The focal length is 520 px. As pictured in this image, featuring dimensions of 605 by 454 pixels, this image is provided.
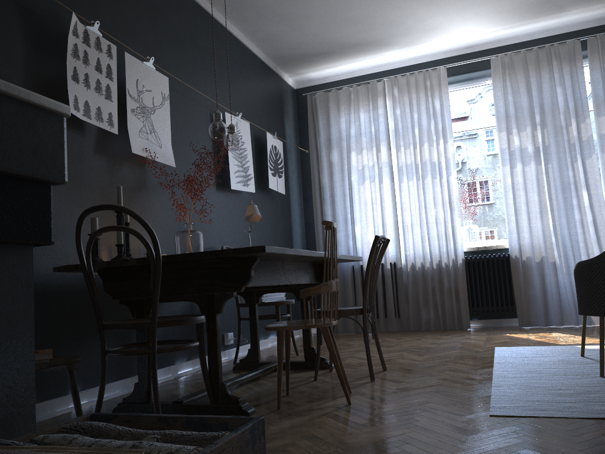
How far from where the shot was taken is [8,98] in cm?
101

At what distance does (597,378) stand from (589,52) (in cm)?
382

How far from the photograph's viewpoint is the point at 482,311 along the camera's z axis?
5.36 m

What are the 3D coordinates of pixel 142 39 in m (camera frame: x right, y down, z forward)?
(-1.09, -1.34, 3.59)

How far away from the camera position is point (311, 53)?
5.56m

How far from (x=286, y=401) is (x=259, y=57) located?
13.0 feet

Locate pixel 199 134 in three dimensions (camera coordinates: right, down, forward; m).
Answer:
(-0.82, -0.80, 4.17)

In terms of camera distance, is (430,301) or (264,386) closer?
(264,386)

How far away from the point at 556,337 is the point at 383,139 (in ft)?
8.95

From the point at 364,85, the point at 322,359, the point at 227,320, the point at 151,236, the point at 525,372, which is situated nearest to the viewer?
the point at 151,236

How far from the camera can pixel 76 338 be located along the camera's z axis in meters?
2.78

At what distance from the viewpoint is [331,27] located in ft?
16.5

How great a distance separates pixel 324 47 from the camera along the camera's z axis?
5449mm

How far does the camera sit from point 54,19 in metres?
2.85

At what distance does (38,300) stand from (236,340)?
206cm

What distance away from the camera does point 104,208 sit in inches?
80.3

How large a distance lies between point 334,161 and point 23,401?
5.20 m

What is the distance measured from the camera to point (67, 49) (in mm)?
2918

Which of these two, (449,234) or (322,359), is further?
(449,234)

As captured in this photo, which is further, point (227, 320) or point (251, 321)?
point (227, 320)

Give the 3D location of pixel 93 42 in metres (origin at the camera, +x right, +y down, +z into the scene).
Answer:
(-1.19, -1.10, 2.98)

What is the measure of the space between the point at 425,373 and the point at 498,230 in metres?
3.12

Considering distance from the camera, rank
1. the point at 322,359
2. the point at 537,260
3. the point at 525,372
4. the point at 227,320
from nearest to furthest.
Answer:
the point at 525,372 < the point at 322,359 < the point at 227,320 < the point at 537,260
